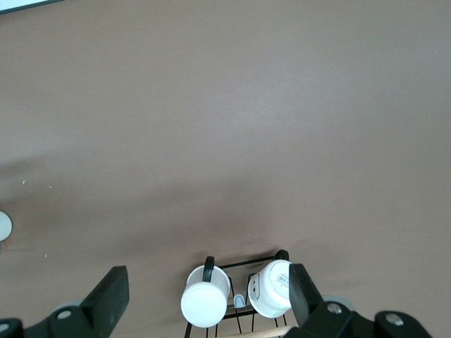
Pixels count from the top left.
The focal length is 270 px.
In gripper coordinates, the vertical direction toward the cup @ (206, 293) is down.
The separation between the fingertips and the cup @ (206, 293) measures 38.0 centimetres.
